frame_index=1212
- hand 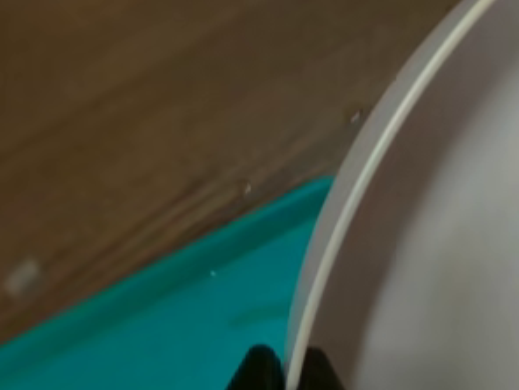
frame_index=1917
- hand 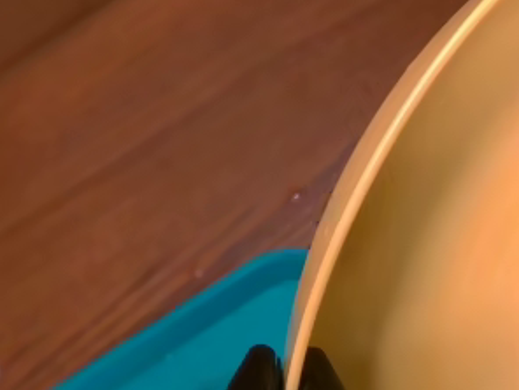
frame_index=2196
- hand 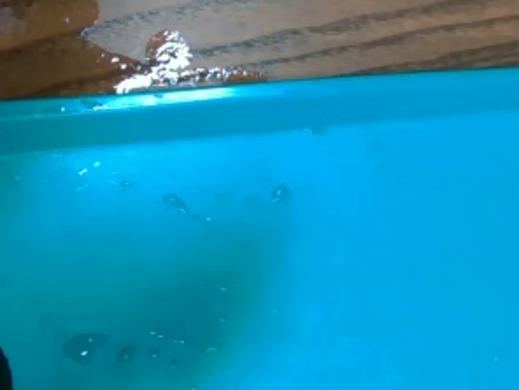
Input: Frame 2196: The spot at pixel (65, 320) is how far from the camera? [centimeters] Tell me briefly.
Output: 17.8 centimeters or so.
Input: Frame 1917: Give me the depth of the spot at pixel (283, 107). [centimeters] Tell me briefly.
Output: Somewhere near 39.1 centimeters.
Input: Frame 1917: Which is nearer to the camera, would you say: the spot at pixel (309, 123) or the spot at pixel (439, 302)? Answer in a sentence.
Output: That's the spot at pixel (439, 302).
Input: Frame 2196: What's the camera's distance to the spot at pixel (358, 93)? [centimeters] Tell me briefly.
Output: Depth: 19.1 centimeters.
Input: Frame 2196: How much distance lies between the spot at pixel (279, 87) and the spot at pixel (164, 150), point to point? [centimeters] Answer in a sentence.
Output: They're about 4.2 centimeters apart.
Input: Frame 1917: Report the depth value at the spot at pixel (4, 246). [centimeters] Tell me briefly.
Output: Looks like 42.1 centimeters.
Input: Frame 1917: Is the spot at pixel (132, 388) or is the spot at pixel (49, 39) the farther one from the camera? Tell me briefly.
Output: the spot at pixel (49, 39)
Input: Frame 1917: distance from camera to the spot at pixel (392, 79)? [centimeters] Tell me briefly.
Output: About 37.1 centimeters.
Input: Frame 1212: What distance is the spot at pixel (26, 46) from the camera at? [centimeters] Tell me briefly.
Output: About 43.5 centimeters.
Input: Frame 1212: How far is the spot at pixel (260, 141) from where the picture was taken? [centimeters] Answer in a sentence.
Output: It's about 34.6 centimeters away.
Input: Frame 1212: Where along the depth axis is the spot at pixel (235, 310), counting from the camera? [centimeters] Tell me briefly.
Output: About 31.6 centimeters from the camera.
